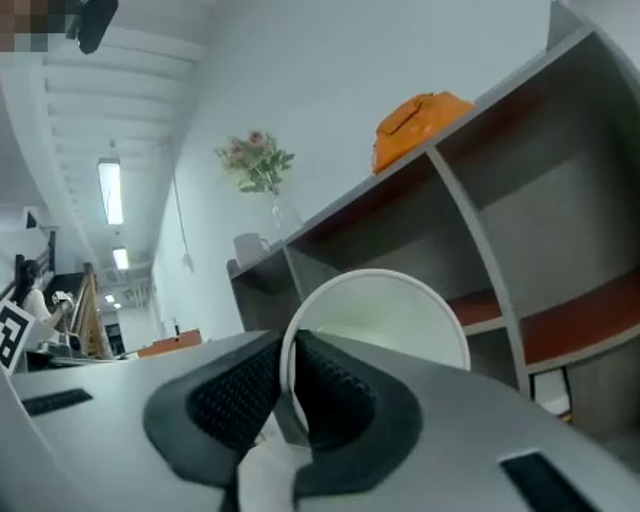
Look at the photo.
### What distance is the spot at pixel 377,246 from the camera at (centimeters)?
44.9 centimeters

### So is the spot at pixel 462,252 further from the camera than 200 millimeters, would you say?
yes

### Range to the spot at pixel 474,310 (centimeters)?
27.3 centimeters

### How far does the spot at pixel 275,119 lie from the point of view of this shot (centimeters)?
60.8 centimeters

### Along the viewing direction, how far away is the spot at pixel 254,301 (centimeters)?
68.4 centimeters

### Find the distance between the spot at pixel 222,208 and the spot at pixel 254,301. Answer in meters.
0.555 meters

